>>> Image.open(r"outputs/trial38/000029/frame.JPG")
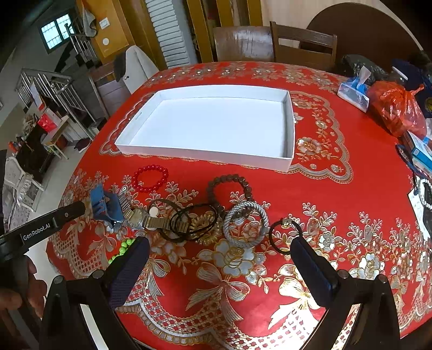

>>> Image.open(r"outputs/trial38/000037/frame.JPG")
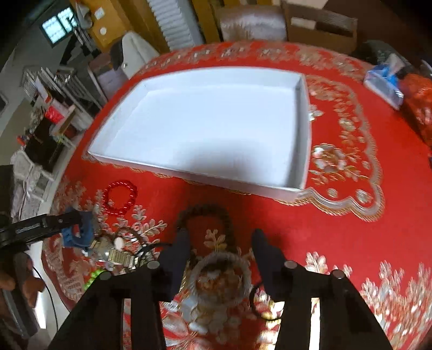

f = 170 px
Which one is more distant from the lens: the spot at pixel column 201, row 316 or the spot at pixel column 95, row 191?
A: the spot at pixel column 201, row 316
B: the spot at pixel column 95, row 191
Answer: B
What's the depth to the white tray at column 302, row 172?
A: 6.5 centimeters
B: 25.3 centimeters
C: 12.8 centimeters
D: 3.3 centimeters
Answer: C
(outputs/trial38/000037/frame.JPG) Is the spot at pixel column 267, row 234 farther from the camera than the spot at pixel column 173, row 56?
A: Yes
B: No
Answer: B
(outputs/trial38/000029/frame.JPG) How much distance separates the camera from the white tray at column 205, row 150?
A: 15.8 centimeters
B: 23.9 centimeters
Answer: B
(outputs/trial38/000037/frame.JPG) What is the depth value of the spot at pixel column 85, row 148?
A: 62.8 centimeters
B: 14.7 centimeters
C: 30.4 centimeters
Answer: C
